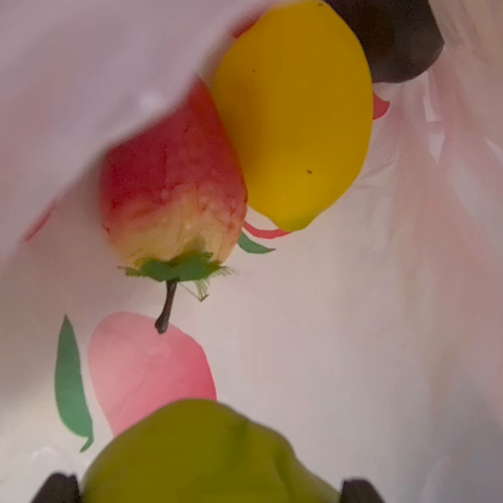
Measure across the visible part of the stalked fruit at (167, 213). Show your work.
Actual size ≈ 5.2 cm
Edges: (111, 244), (242, 174)
Apparent size = sqrt((242 - 111)^2 + (244 - 174)^2) = 149 px
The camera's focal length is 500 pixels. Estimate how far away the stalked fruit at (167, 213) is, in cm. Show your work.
Depth = focal length * actual size / apparent size = 500 * 5.2 / 149 = 17.4 cm
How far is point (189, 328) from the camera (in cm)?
22.9
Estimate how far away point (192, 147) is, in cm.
16.9
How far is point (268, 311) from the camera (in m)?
0.266
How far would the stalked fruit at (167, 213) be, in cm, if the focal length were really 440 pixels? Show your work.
Depth = focal length * actual size / apparent size = 440 * 5.2 / 149 = 15.4 cm
